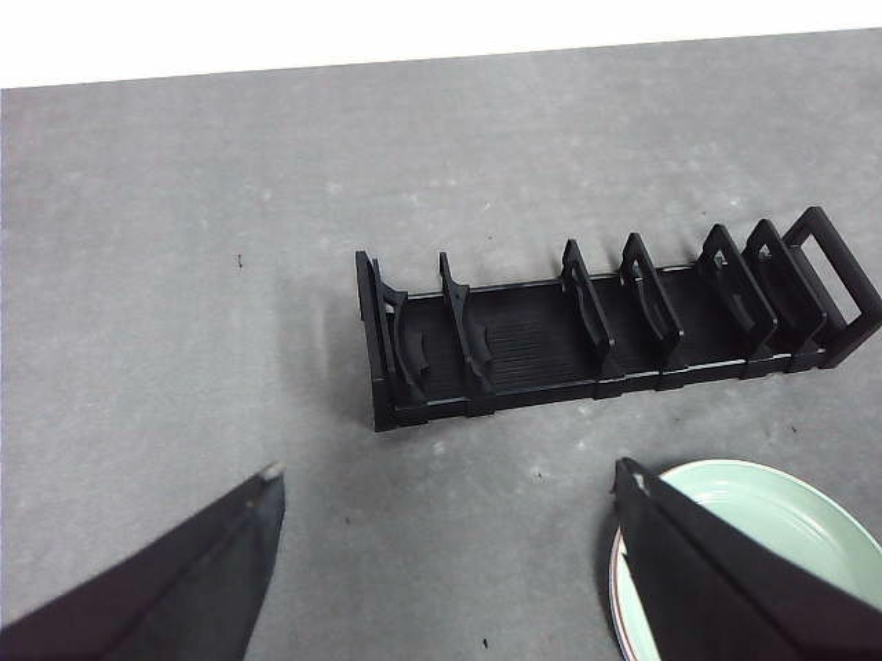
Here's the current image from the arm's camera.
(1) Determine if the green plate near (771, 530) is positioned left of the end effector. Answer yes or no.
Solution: No.
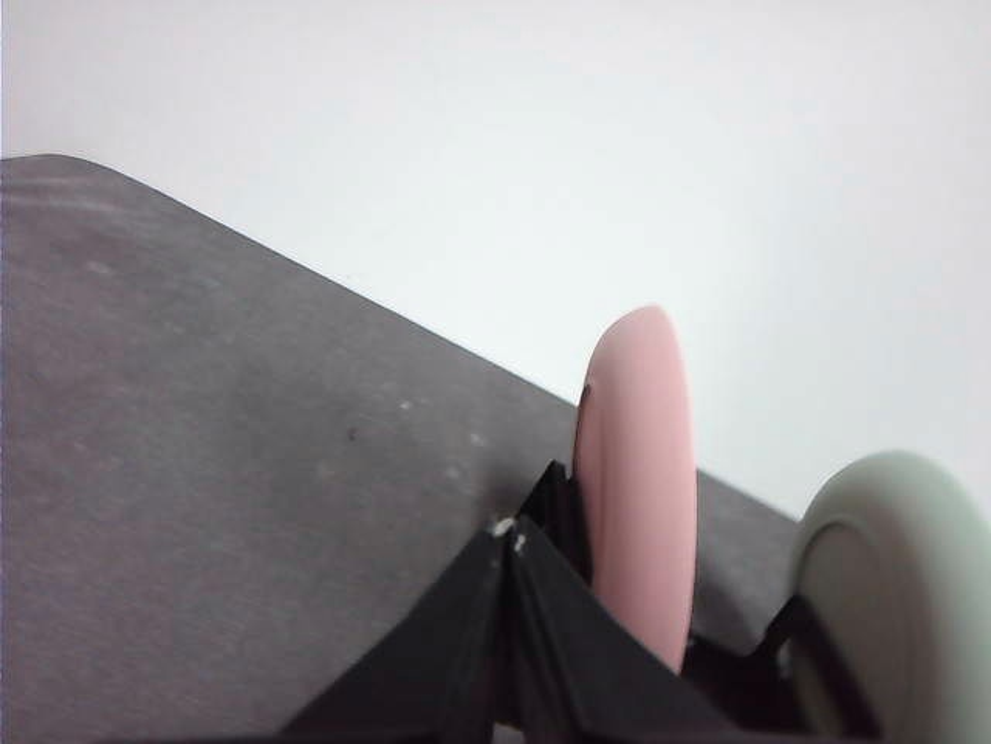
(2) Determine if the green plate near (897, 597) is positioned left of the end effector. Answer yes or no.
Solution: No.
